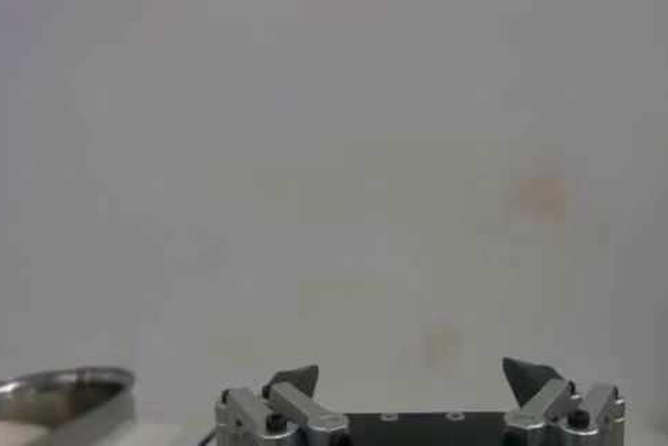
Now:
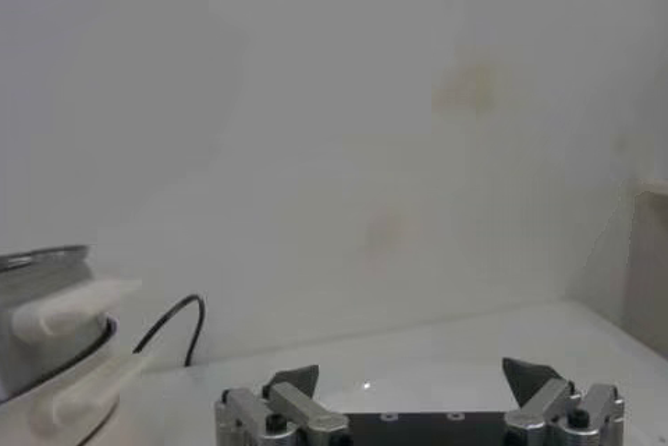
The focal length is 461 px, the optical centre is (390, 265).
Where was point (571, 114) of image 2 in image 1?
[653, 226]
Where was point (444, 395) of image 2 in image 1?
out of view
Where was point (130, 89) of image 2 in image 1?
[195, 196]
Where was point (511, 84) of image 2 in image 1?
[584, 193]
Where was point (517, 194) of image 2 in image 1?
[591, 310]
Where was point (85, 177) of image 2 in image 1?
[146, 278]
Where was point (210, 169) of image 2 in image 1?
[266, 274]
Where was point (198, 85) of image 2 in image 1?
[259, 193]
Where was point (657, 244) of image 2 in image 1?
out of view
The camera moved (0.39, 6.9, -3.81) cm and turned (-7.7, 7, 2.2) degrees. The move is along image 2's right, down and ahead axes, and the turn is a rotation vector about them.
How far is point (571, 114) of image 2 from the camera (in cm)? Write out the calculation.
Same point in image 1: (653, 226)
Lens distortion: small
Corrected for the turn = (653, 226) rotated by (7.7, -7, -2.2) degrees = (585, 158)
Disparity in y = 158 - 114 = 44 px
Pixels from centre = 158 - 265 = -107 px
Depth = (focal length * move down - pixels from centre * move ahead) / disparity = (461 * 6.9 - (-107) * (-3.81)) / 44 = (3180.9 - 407.67) / 44 = 2773.23 / 44 = 63.0 cm
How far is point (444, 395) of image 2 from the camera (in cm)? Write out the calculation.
Same point in image 1: out of view, so can't triangulate
Depth: about 46.4 cm
